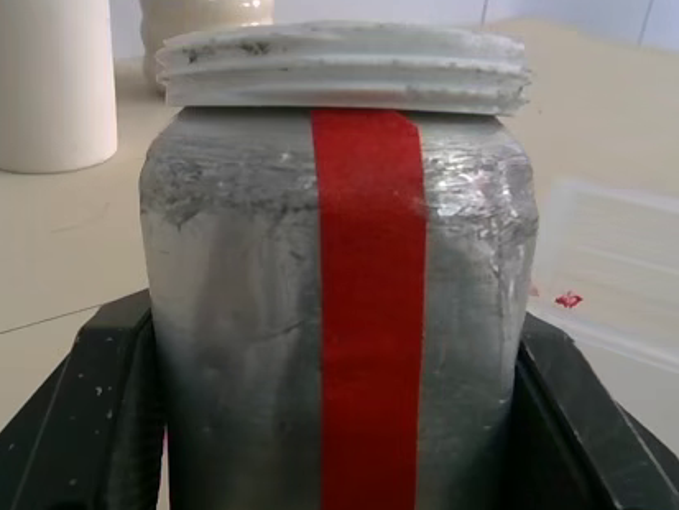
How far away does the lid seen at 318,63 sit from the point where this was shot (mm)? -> about 63 millimetres
